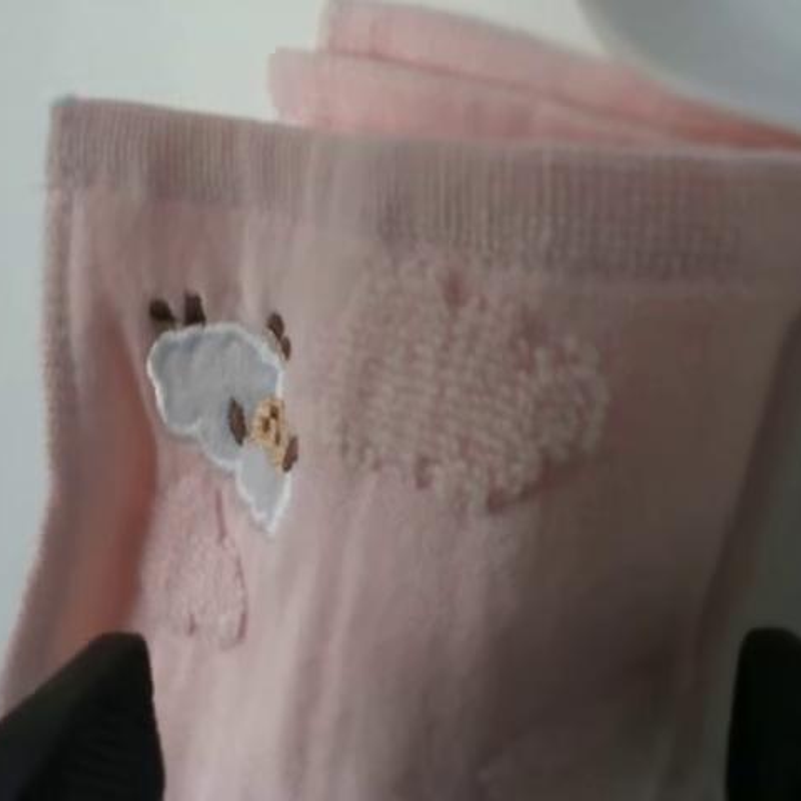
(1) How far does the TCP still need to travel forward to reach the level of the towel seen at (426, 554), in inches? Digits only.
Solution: 0.5
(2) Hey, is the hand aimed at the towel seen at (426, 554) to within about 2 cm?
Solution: yep
